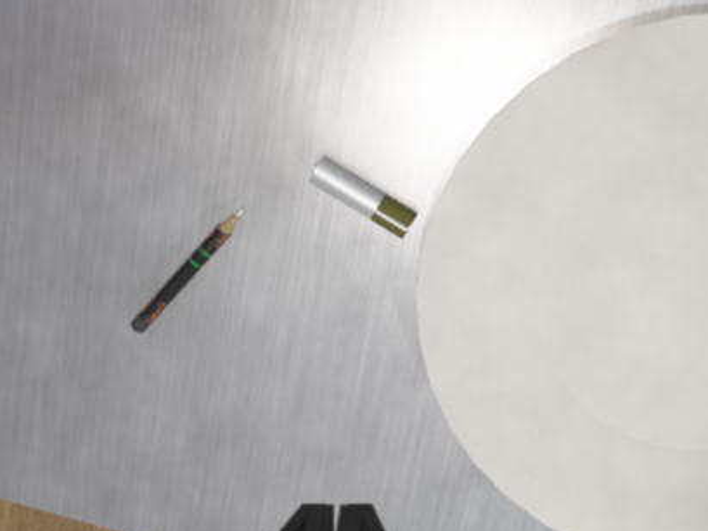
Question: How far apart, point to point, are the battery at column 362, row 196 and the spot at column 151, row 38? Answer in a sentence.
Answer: It comes to 12.3 cm.

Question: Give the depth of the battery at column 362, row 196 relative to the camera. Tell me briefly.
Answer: 35.1 cm or so.

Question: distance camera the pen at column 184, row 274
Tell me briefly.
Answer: Roughly 38.8 cm from the viewpoint.

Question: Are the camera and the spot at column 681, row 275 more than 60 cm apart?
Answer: no

